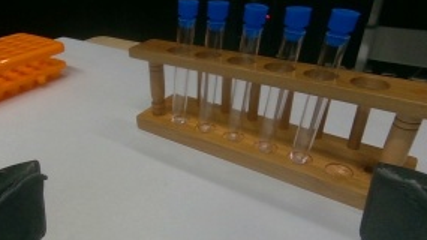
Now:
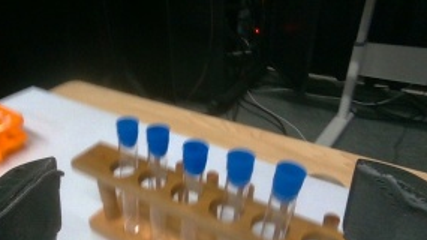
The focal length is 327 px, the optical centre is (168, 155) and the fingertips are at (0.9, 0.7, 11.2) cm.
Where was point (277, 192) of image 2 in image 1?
[329, 33]
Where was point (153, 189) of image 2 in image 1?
[210, 59]
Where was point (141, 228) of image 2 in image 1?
[187, 121]
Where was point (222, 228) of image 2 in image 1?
[279, 78]
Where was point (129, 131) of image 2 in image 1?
[190, 6]
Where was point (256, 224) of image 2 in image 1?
[309, 73]
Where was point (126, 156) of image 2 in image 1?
[182, 37]
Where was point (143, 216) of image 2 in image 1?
[189, 112]
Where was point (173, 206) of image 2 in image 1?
[231, 67]
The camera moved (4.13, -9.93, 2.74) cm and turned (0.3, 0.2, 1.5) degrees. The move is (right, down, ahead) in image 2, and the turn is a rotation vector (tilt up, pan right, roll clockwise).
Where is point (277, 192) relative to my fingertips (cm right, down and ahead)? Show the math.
Match in image 1: (329, 33)
Lens distortion: small
Corrected for the turn = (329, 33) rotated by (-0.3, -0.2, -1.5) degrees = (324, 31)
Parallax in y = 31 - 192 = -161 px
Pixels from centre = 31 - 155 = -124 px
Depth = (focal length × move down - pixels from centre × move ahead) / parallax = (327 × (-9.93) - (-124) × 2.74) / (-161) = (-3247.11 - (-339.76)) / (-161) = -2907.35 / (-161) = 18.1 cm
Right of the camera = (x - centre x) × depth / focal length = (277 - 168) × 18.1 / 327 = 6.0 cm
Down from the camera = (y - centre y) × depth / focal length = (192 - 155) × 18.1 / 327 = 2.0 cm
From the fingertips = (right, down, depth) - fingertips = (6.0, 2.0, 18.1) - (0.9, 0.7, 11.2) = (5.1, 1.3, 6.9) cm
Between the fingers? no
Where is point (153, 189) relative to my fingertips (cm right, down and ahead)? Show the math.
Match in image 1: (210, 59)
Lens distortion: small
Corrected for the turn = (210, 59) rotated by (-0.3, -0.2, -1.5) degrees = (206, 60)
Parallax in y = 60 - 189 = -129 px
Pixels from centre = 60 - 155 = -95 px
Depth = (focal length × move down - pixels from centre × move ahead) / parallax = (327 × (-9.93) - (-95) × 2.74) / (-129) = (-3247.11 - (-260.3)) / (-129) = -2986.81 / (-129) = 23.2 cm
Right of the camera = (x - centre x) × depth / focal length = (153 - 168) × 23.2 / 327 = -1.1 cm
Down from the camera = (y - centre y) × depth / focal length = (189 - 155) × 23.2 / 327 = 2.4 cm
From the fingertips = (right, down, depth) - fingertips = (-1.1, 2.4, 23.2) - (0.9, 0.7, 11.2) = (-2.0, 1.7, 12.0) cm
Between the fingers? no
